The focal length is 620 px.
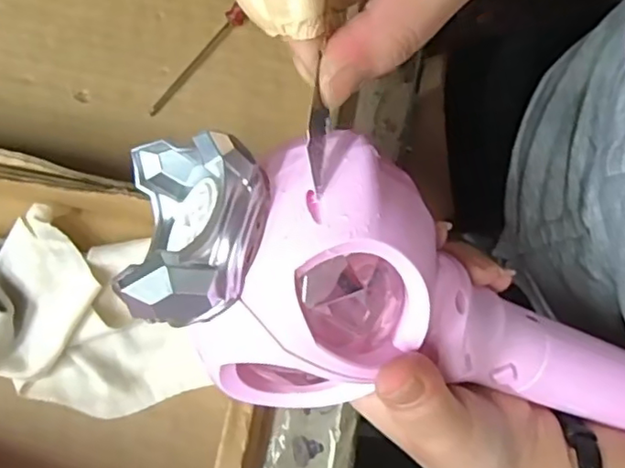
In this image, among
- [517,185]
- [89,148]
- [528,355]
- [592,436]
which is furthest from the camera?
[517,185]

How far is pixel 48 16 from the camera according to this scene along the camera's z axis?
347 mm

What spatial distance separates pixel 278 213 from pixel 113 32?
22.2cm

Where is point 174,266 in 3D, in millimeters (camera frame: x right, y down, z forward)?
(-39, 9, 170)

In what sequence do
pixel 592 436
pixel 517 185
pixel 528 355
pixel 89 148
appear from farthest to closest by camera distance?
pixel 517 185
pixel 89 148
pixel 592 436
pixel 528 355

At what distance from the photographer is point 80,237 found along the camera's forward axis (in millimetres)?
325

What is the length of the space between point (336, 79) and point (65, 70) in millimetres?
225

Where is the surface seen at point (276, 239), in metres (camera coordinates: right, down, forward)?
(-0.011, 0.001, 0.183)

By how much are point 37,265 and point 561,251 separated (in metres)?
0.29

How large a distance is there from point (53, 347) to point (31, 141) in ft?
0.39

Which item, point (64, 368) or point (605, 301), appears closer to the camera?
point (64, 368)

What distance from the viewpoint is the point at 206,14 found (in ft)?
1.16

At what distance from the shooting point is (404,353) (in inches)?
8.18

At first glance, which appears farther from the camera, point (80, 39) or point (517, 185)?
point (517, 185)

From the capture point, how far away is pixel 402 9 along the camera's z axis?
0.592 ft

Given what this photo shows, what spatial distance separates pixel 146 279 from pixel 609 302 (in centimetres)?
28.5

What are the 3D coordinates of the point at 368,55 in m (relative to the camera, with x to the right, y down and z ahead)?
(0.016, -0.053, 0.181)

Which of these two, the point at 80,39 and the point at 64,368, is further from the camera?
the point at 80,39

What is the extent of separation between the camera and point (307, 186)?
0.19 m

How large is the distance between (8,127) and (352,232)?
0.804 ft

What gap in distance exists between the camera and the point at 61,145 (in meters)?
0.34

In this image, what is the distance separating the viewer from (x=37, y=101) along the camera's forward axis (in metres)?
0.34

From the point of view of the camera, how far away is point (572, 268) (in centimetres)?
36.7
